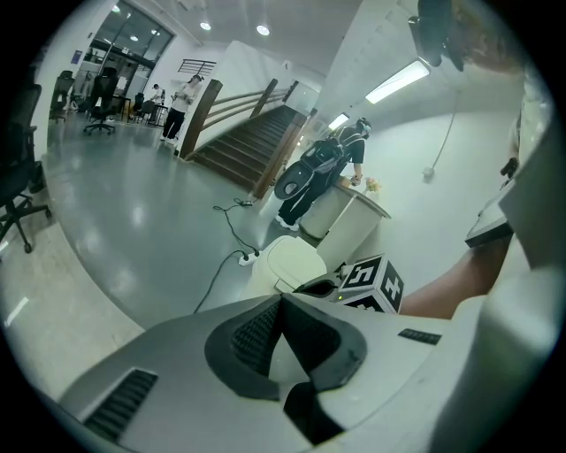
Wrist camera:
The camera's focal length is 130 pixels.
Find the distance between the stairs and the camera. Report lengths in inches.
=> 94.8
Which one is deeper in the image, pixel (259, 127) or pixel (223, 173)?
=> pixel (259, 127)
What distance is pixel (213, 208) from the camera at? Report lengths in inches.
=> 45.5
